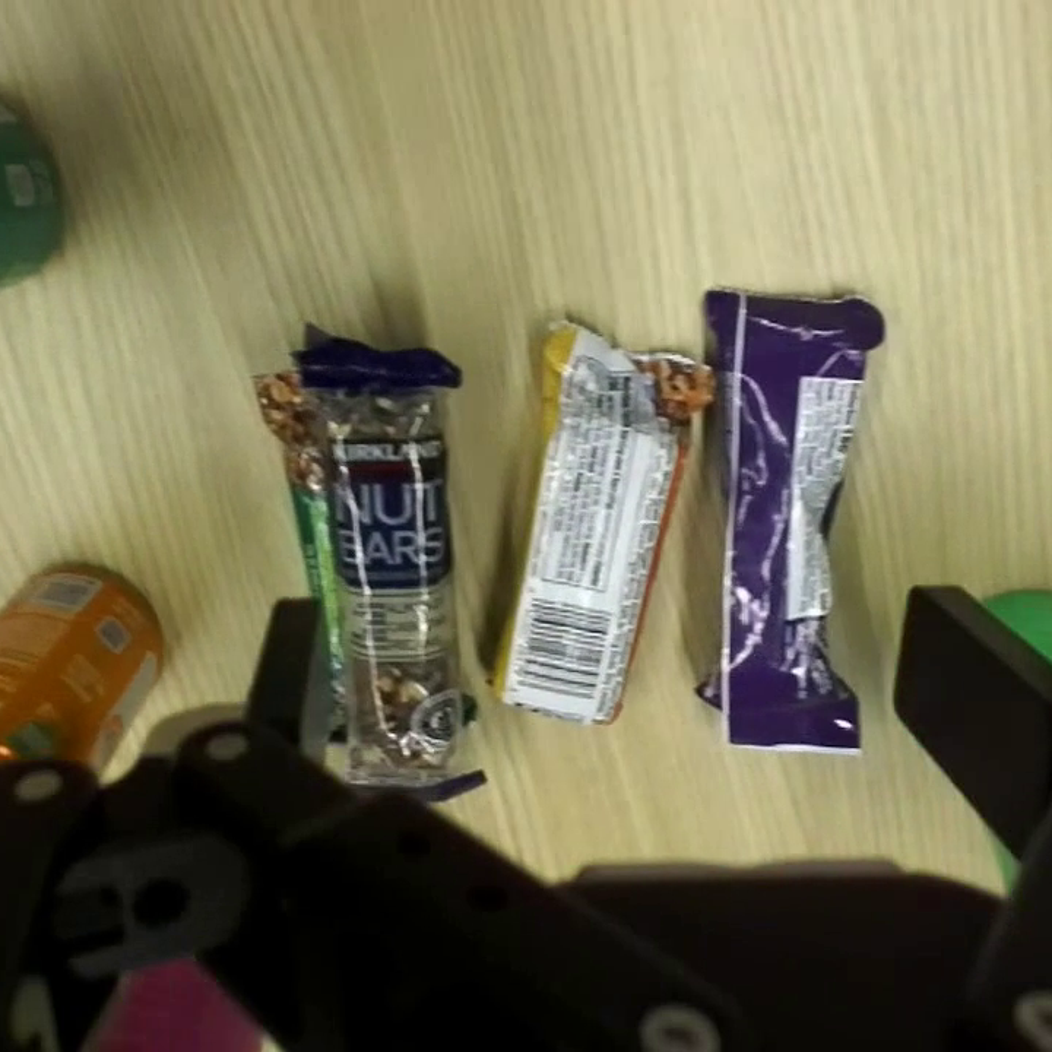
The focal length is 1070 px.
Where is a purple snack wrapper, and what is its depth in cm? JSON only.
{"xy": [789, 348], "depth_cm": 29.9}
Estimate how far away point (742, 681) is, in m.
0.324
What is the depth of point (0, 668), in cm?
29.6
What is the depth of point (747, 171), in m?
0.294
